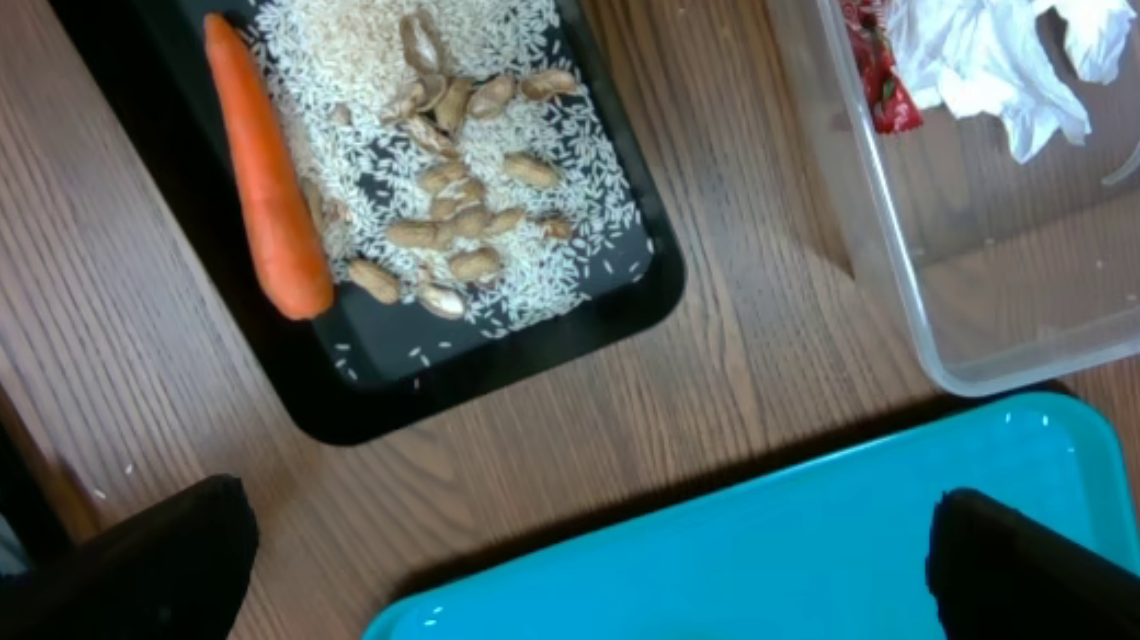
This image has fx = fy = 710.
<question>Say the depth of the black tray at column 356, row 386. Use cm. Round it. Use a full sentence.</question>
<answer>From the lens, the black tray at column 356, row 386 is about 35cm away.</answer>
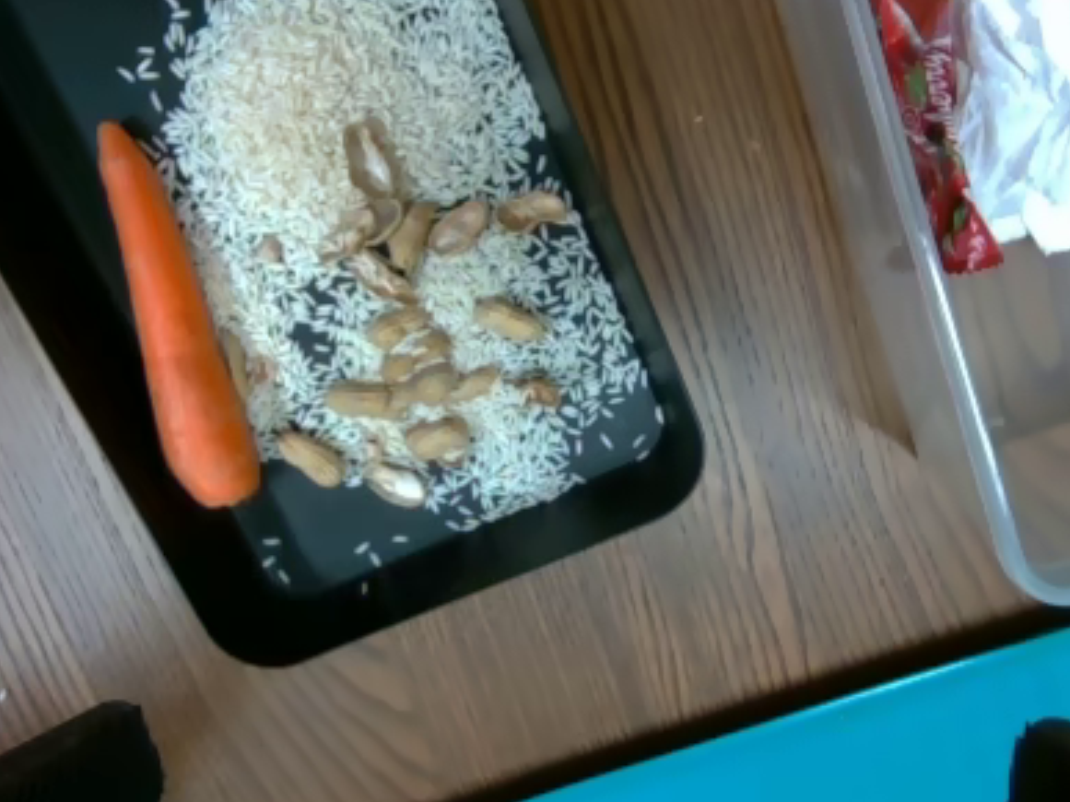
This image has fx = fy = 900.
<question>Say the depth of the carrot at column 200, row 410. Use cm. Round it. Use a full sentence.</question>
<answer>From the lens, the carrot at column 200, row 410 is about 31cm away.</answer>
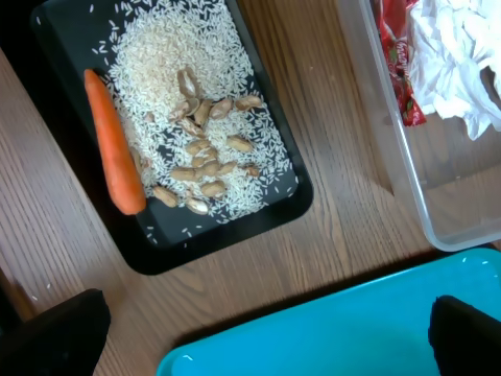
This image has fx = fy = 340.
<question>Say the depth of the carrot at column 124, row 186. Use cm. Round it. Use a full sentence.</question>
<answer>From the lens, the carrot at column 124, row 186 is about 31cm away.</answer>
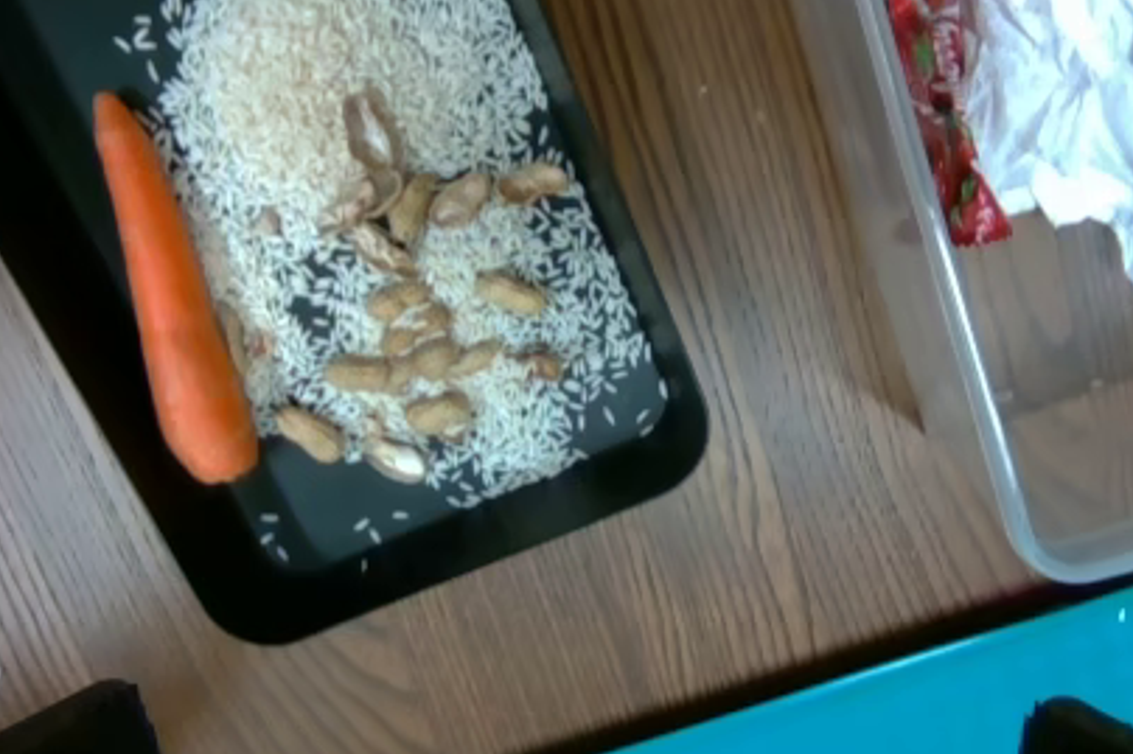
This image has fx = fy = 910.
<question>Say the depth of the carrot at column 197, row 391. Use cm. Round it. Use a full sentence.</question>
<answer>From the lens, the carrot at column 197, row 391 is about 31cm away.</answer>
